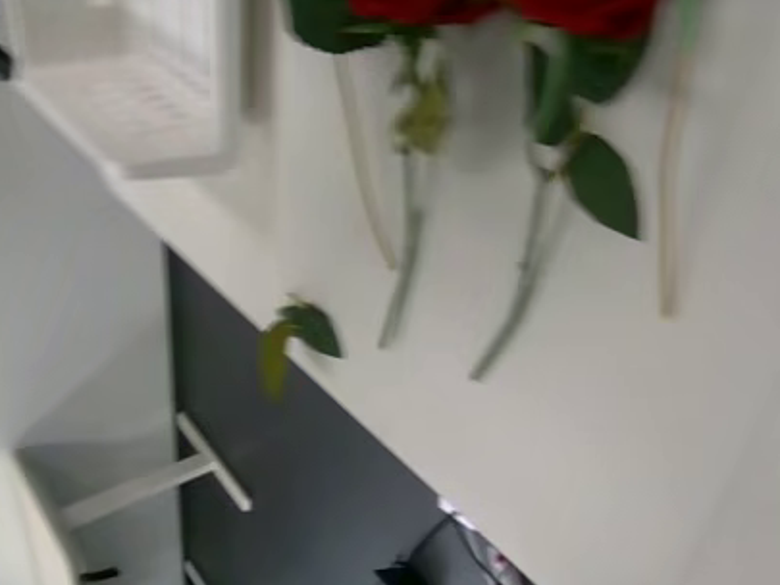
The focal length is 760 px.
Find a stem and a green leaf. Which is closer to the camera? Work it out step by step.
Stem: at (349, 104), depth ≈ 52.8 cm
Green leaf: at (594, 172), depth ≈ 37.8 cm
Depths: 37.8 < 52.8
Answer: green leaf
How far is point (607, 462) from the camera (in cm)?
44.2
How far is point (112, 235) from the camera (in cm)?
262.8
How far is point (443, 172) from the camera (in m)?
0.474
